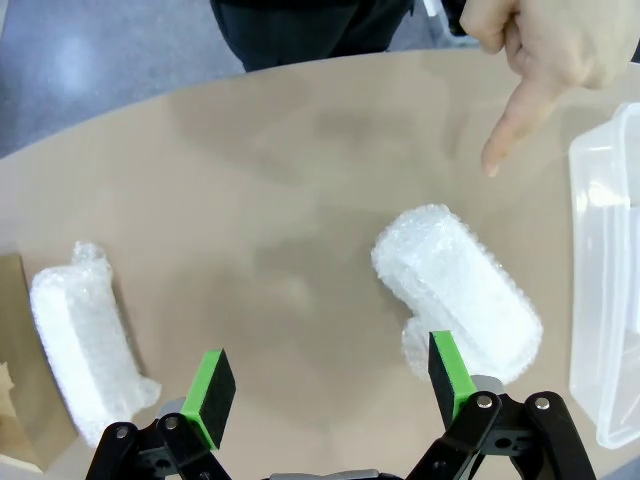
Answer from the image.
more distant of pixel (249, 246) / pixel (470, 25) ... pixel (249, 246)
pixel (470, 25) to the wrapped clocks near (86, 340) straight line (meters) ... 0.35
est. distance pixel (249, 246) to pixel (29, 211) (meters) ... 0.27
